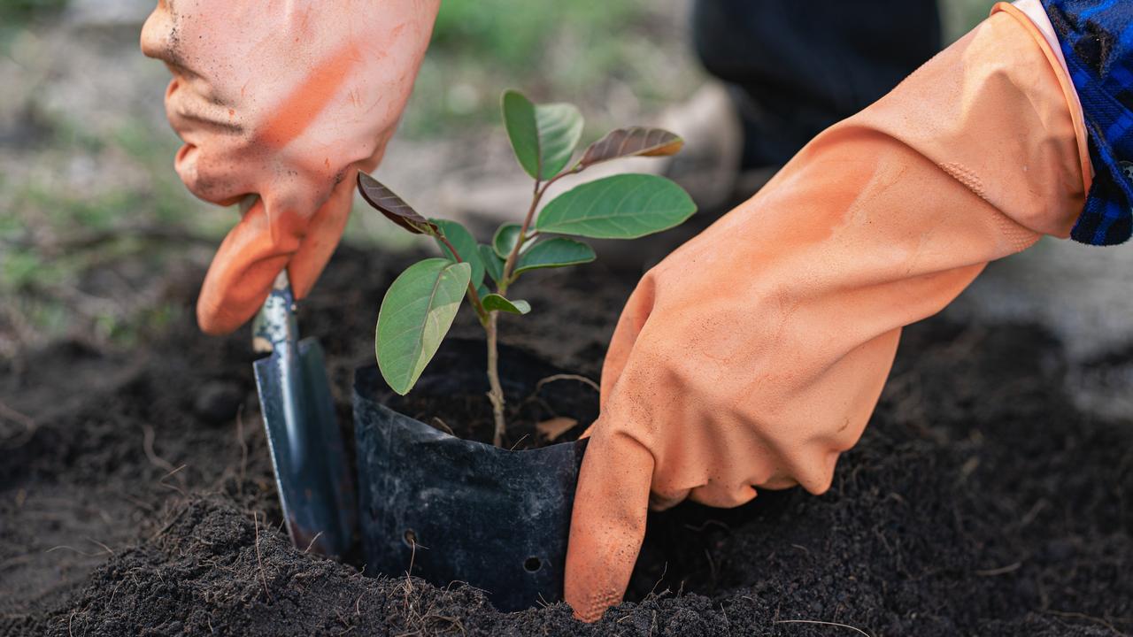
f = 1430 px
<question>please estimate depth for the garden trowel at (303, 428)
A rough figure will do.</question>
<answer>It's roughly 74 cm from the lens.</answer>
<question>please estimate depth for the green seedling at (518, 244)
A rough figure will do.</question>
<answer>It's roughly 68 cm from the lens.</answer>
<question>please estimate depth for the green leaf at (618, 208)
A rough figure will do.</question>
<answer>It's roughly 68 cm from the lens.</answer>
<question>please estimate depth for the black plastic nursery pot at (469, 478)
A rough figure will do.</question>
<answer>It's roughly 66 cm from the lens.</answer>
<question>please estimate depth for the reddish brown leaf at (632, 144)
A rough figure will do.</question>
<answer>It's roughly 68 cm from the lens.</answer>
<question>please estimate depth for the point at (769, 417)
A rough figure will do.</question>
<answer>It's roughly 65 cm from the lens.</answer>
